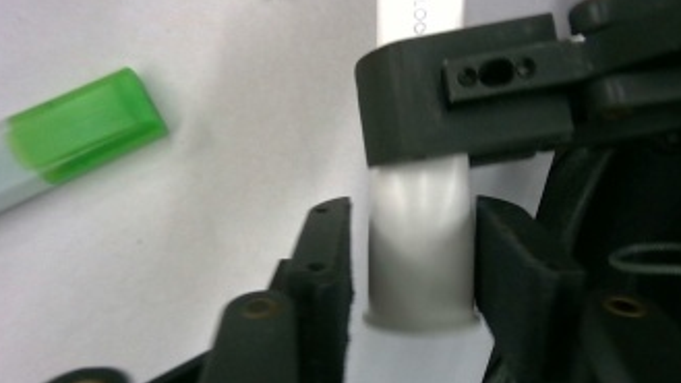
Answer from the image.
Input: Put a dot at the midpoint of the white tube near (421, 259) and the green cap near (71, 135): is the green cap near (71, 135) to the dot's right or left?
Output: left
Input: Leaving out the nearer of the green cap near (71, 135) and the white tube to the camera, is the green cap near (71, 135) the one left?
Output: yes
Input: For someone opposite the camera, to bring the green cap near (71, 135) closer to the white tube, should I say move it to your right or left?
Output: left
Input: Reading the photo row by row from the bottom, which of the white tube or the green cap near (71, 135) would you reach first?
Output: the white tube
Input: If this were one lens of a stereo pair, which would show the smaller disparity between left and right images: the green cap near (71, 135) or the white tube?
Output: the green cap
